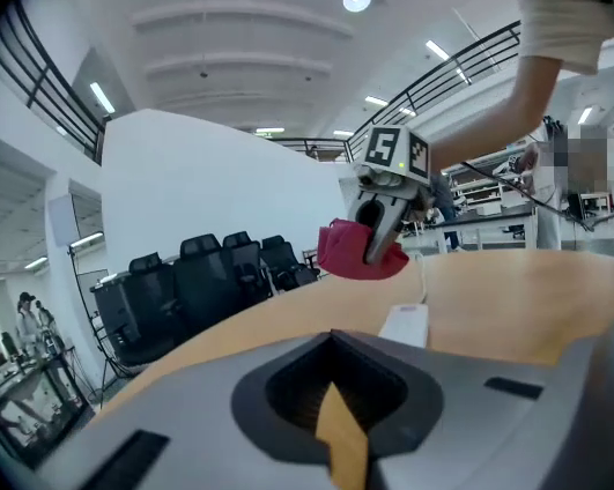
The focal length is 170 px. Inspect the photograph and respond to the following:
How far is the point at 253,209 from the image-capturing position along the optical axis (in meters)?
2.475

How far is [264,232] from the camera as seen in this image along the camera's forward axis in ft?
8.274

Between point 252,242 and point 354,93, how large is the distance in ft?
18.651

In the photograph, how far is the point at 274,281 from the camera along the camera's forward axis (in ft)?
6.950

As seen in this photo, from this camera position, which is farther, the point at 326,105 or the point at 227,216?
the point at 326,105

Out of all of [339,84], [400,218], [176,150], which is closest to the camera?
[400,218]

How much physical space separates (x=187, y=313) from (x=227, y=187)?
1.726 metres

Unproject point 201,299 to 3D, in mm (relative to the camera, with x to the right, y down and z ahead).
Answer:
(-889, 454, 1344)

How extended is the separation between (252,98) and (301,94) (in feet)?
5.361

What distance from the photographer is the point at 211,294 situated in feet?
4.542

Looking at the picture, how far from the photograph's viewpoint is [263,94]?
14.833ft

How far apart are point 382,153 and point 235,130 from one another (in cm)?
297.2

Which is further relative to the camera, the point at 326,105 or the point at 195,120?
the point at 326,105

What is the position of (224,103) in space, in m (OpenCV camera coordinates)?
(-2.692, -4.412, 4.430)

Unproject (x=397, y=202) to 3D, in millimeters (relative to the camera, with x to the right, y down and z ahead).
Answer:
(125, -60, 220)

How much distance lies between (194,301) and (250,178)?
1.837 m

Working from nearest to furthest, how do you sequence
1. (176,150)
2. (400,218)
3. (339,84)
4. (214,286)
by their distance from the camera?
(400,218)
(214,286)
(176,150)
(339,84)

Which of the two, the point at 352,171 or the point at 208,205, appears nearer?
the point at 208,205

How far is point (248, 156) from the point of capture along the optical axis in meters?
2.448

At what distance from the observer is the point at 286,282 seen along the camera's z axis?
6.423 ft

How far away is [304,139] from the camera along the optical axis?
435.4cm

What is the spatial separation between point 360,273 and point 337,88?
6.811 meters

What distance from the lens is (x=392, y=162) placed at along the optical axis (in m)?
0.202
